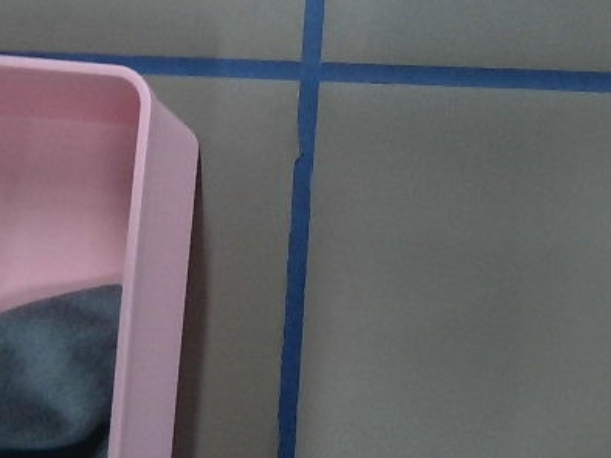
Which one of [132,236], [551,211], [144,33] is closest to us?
[132,236]

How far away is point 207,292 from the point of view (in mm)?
380

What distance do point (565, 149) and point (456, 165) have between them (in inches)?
2.15

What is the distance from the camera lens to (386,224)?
0.368 m

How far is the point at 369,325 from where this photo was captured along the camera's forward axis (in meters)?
0.369

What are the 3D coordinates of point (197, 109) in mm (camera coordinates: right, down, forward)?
(-57, -64, 379)

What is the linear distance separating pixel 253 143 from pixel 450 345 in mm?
145

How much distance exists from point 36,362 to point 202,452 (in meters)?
0.096

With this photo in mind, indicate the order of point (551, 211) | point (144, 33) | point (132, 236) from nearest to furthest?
point (132, 236) → point (551, 211) → point (144, 33)

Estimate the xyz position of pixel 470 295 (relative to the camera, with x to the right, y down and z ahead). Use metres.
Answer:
(0.084, 0.034, 0.363)

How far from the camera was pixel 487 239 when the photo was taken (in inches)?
14.24

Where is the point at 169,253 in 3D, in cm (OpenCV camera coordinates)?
(-6.3, 1.1, 33.4)

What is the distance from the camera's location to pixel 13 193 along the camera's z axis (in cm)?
38.9

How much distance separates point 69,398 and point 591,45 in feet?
1.024

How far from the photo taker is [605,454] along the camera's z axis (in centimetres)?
35.6

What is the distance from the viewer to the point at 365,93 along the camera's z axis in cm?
36.8

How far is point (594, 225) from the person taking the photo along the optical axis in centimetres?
35.6

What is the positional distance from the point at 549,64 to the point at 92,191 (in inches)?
9.73

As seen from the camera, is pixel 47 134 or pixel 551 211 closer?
pixel 551 211

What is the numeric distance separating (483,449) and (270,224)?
0.155m

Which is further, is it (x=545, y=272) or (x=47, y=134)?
(x=47, y=134)

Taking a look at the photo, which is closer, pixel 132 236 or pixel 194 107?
pixel 132 236

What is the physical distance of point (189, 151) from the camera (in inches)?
13.98
